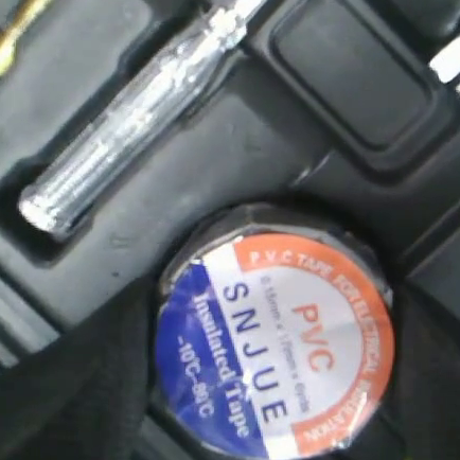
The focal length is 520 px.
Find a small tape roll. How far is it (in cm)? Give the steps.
Position in the image: (276, 347)
Edge pixels: (159, 321), (394, 348)
Size in the image = √((394 − 159)² + (348 − 321)²) = 237 px
Physical size ≈ 4.8 cm
Distance = focal length × physical size ÷ size in the image = 520 × 4.8 ÷ 237 = 10.5 cm
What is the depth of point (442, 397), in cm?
9.0
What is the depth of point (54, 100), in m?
0.12
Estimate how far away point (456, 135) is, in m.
0.12
